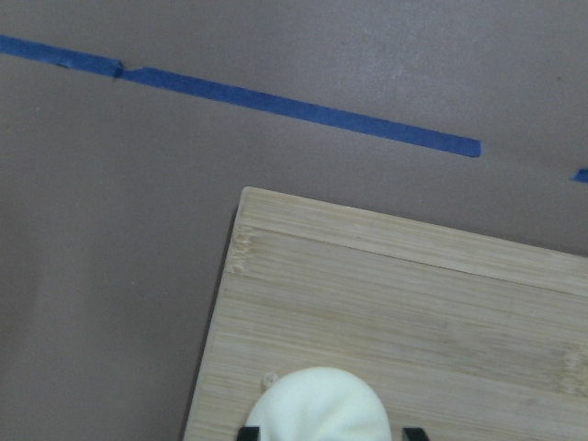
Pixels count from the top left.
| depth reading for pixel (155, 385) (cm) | 20.1 |
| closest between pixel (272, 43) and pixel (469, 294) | pixel (469, 294) |
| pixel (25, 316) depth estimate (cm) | 20.2 |
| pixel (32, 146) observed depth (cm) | 21.4 |
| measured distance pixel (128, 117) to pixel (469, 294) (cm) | 19.1 |
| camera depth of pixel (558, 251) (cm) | 22.2 |
